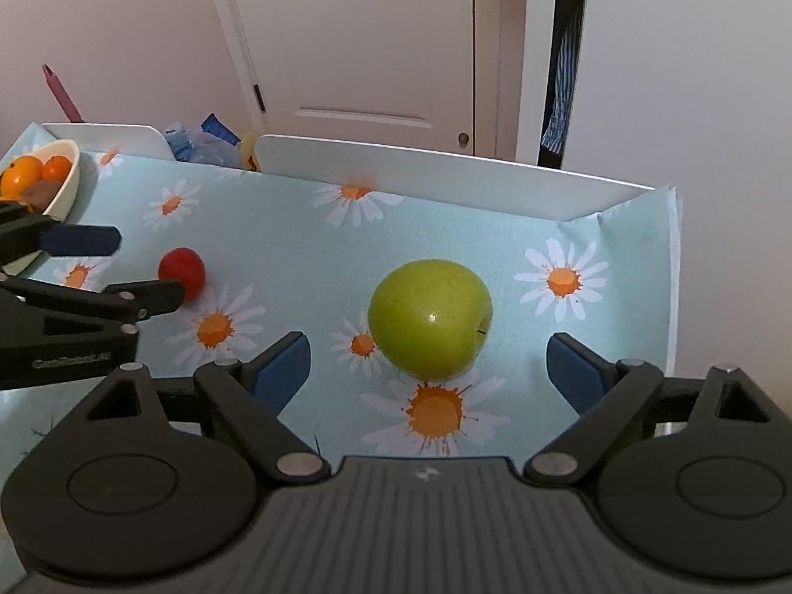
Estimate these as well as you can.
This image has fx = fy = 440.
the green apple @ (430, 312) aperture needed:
5 cm
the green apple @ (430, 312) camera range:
18 cm
